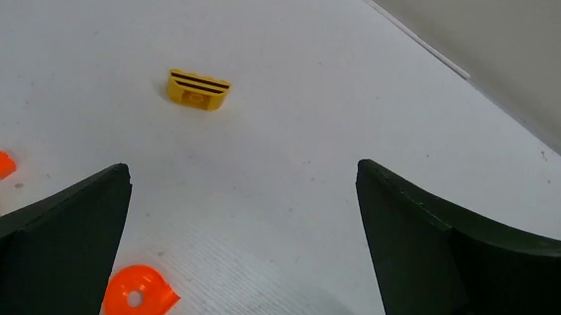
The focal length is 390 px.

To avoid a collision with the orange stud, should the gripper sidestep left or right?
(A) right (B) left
(A) right

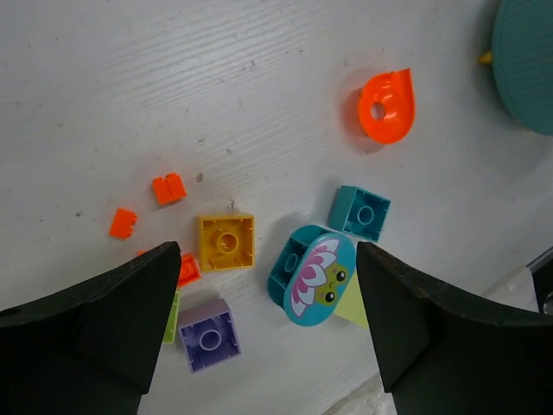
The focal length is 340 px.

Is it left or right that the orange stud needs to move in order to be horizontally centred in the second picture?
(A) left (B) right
(B) right

